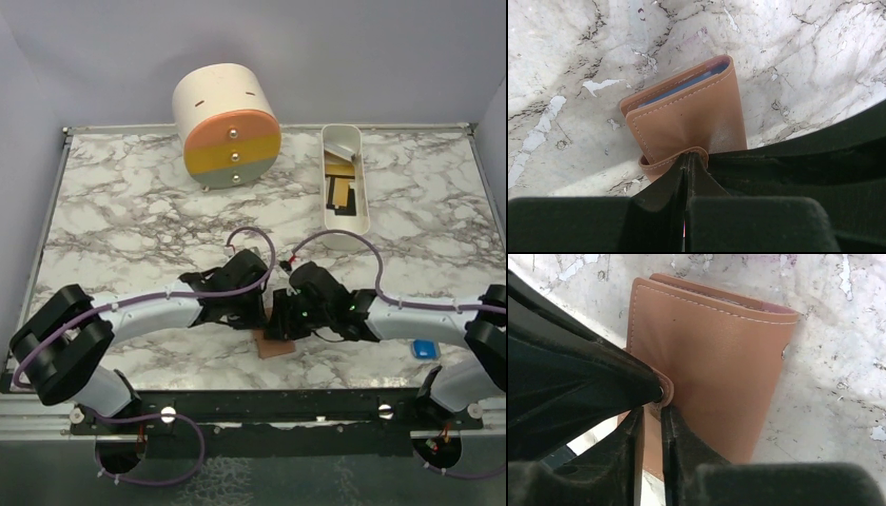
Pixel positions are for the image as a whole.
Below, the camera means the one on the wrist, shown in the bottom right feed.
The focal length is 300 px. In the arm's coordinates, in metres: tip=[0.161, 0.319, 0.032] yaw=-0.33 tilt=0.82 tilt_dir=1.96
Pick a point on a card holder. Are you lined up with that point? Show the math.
Card holder: pixel (718, 360)
Going straight down, the gripper lands at: (678, 397)
Gap right in the picture ≈ 0.034 m
Gap up in the picture ≈ 0.031 m
Picture right, in the arm's axes = (cos(yaw), sin(yaw)) = (cos(-0.33), sin(-0.33)) = (0.946, -0.324)
Picture up, in the arm's axes = (-sin(yaw), cos(yaw)) = (0.324, 0.946)
Move = gap right × picture right + gap up × picture up = 0.034 × (0.946, -0.324) + 0.031 × (0.324, 0.946) = (0.042, 0.018) m
Target = tip + move = (0.161, 0.319) + (0.042, 0.018) = (0.203, 0.337) m
Distance to move = √(0.042² + 0.018²) = 0.046 m
Lined up (within 0.02 m)? 0.046 ≥ 0.02, so no
